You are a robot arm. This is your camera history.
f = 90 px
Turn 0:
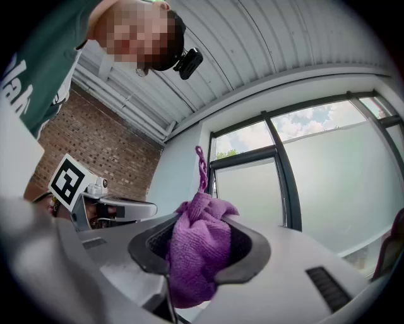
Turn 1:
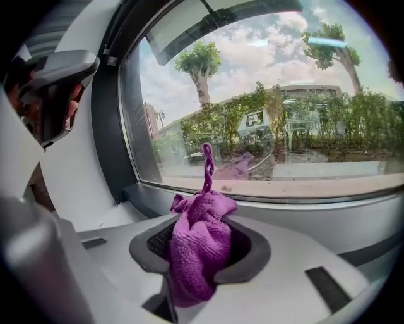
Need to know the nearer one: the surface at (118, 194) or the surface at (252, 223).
the surface at (252, 223)
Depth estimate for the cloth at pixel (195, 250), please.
0.06 m
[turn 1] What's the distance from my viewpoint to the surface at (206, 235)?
0.07 m
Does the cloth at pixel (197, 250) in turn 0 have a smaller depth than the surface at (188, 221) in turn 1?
yes
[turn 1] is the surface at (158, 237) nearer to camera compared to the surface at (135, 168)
yes
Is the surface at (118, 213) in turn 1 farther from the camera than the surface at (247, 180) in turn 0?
no
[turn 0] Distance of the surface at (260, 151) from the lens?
0.95 m
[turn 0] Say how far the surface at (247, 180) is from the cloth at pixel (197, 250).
1.16 m
